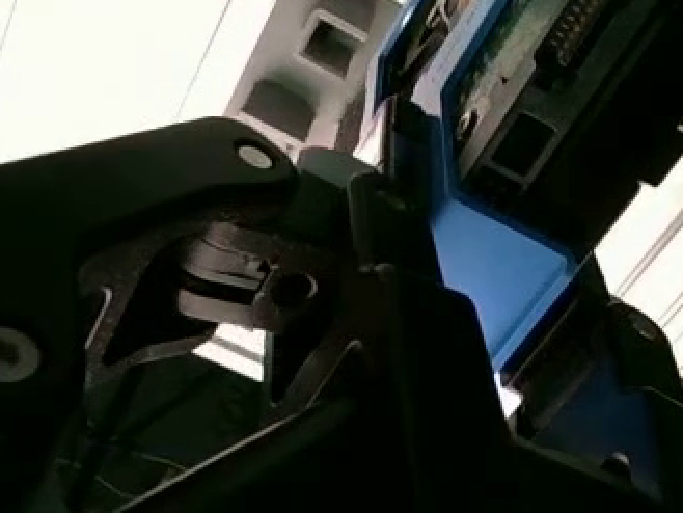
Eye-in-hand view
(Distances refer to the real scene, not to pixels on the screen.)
How far from the spot at x=383, y=133 is the spot at x=86, y=212?
7.4 centimeters.
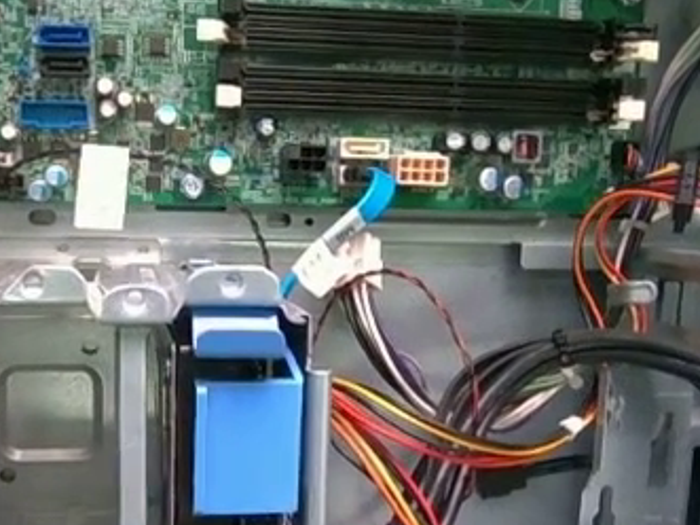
How far from the spot at x=146, y=390 is the spot at x=614, y=447?
19.0 centimeters.
